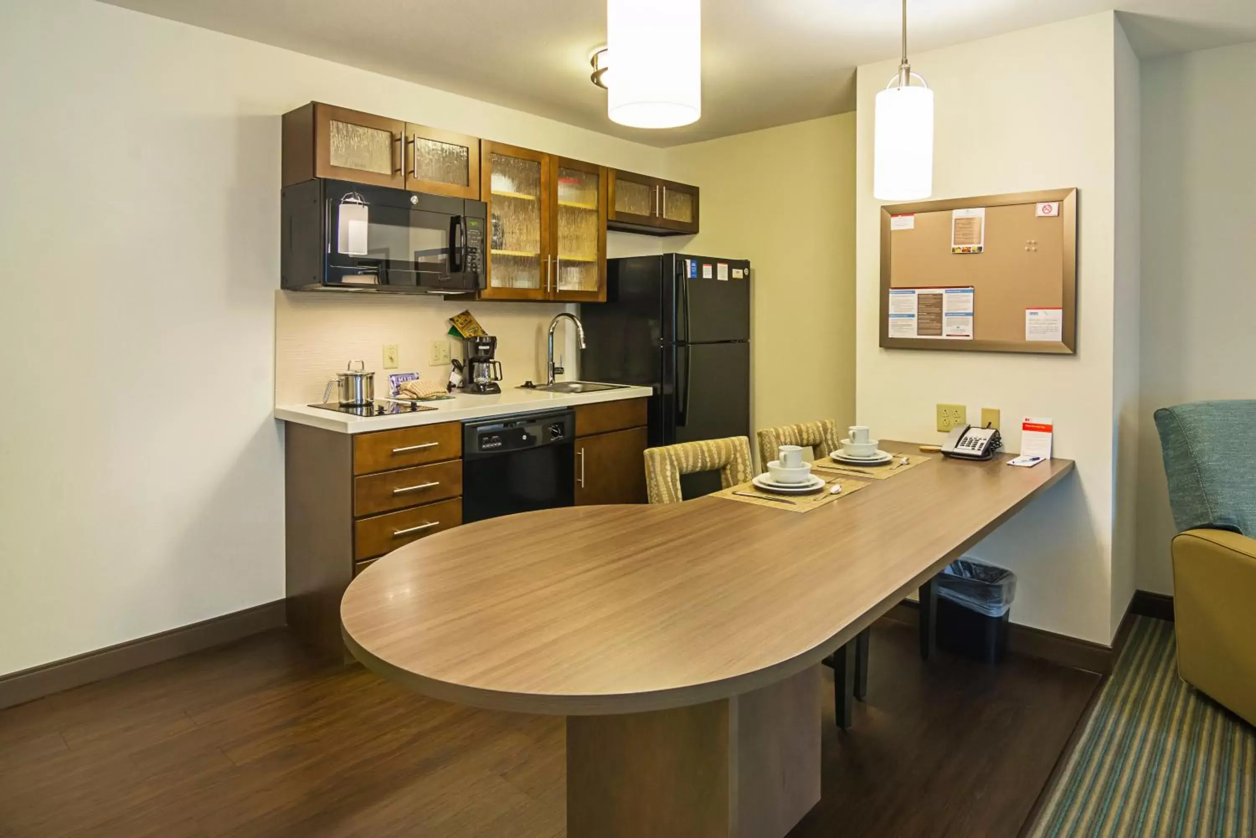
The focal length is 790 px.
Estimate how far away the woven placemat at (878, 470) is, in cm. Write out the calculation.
Edges: (815, 460), (928, 460)
Actual size: about 37.8 cm
Size in pixels = 928 - 815 = 113 px
Depth = focal length * actual size / size in pixels = 790 * 37.8 / 113 = 264.3 cm
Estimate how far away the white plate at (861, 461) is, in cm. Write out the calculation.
Edges: (828, 456), (893, 457)
Actual size: about 22.3 cm
Size in pixels = sqrt((893 - 828)^2 + (457 - 456)^2) = 65 px
Depth = focal length * actual size / size in pixels = 790 * 22.3 / 65 = 271.0 cm
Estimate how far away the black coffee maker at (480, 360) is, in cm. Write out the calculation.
Edges: (483, 334), (483, 394)
Actual size: about 29.4 cm
Size in pixels = 394 - 334 = 60 px
Depth = focal length * actual size / size in pixels = 790 * 29.4 / 60 = 387.1 cm
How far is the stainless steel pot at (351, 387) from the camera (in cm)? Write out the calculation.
Edges: (324, 391), (374, 391)
Actual size: about 21.2 cm
Size in pixels = 374 - 324 = 50 px
Depth = focal length * actual size / size in pixels = 790 * 21.2 / 50 = 335.0 cm
